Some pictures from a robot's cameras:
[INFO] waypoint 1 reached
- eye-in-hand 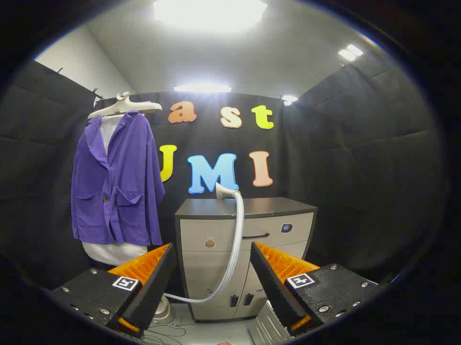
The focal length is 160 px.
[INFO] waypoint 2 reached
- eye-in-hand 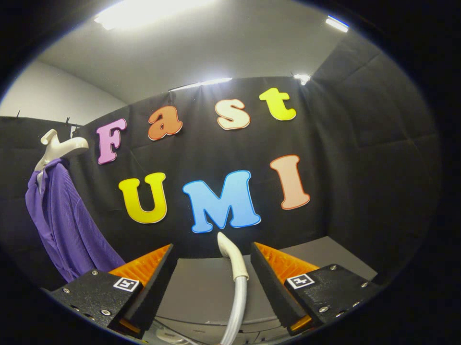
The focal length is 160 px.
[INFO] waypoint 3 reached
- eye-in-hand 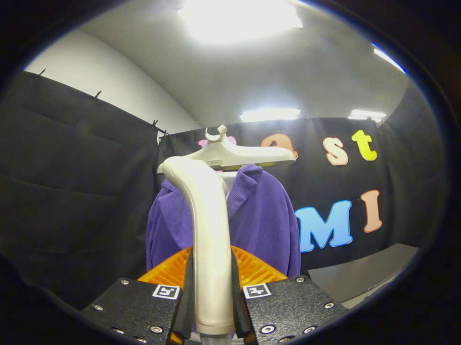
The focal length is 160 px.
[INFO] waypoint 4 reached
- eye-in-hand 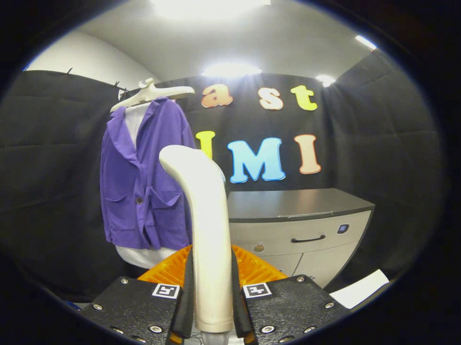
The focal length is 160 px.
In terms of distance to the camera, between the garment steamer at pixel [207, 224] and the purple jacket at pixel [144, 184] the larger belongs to the purple jacket.
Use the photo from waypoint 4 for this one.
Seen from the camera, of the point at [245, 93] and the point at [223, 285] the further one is the point at [245, 93].
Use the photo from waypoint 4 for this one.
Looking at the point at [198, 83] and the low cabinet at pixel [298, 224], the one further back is the point at [198, 83].
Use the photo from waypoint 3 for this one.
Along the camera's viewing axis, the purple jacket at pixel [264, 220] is 0.294 m out.
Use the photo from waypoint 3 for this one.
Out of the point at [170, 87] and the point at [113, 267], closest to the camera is the point at [113, 267].
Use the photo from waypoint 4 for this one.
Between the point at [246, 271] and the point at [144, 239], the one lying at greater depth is the point at [144, 239].
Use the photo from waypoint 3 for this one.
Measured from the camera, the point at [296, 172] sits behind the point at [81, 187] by 0.414 m.
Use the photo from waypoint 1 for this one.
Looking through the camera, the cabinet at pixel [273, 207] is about 0.597 m away.
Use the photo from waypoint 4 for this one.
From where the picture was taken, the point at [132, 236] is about 0.416 m away.
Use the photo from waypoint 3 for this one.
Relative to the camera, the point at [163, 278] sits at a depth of 0.069 m.
